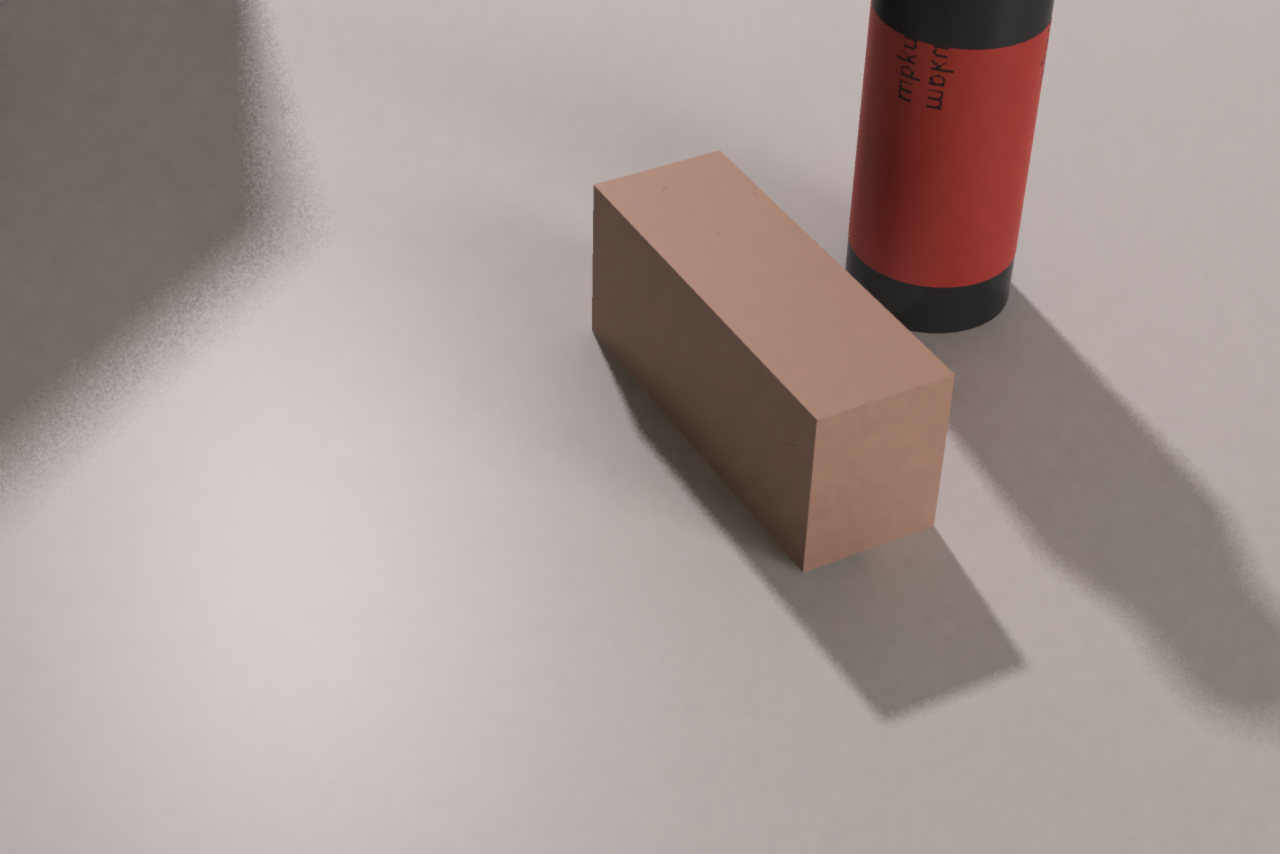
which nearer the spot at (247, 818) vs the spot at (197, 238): The spot at (247, 818).
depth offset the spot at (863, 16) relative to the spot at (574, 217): 10 centimeters.
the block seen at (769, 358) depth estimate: 51 centimeters.
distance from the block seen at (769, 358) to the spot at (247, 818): 15 centimeters.
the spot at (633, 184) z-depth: 57 centimeters.
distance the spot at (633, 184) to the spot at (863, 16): 20 centimeters.
